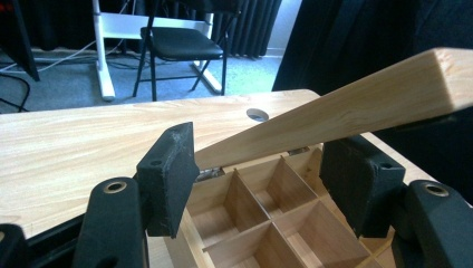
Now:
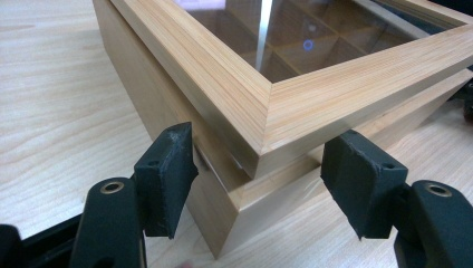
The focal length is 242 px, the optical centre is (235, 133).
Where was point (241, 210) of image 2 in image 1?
out of view
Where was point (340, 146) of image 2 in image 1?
on the gripper
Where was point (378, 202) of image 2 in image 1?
on the gripper
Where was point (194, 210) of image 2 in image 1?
out of view
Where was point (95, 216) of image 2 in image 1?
on the gripper
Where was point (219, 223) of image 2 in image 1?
out of view
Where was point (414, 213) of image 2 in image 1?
on the gripper
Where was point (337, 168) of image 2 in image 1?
on the gripper
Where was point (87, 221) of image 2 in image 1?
on the gripper
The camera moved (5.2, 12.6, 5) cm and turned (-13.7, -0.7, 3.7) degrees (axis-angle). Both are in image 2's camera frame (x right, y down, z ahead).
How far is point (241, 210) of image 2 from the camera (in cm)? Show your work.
Match in image 1: out of view, so can't triangulate
Depth ~ 7.6 cm
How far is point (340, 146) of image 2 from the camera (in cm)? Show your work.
Match in image 1: it moves with the camera, so can't triangulate
Depth ~ 8.3 cm
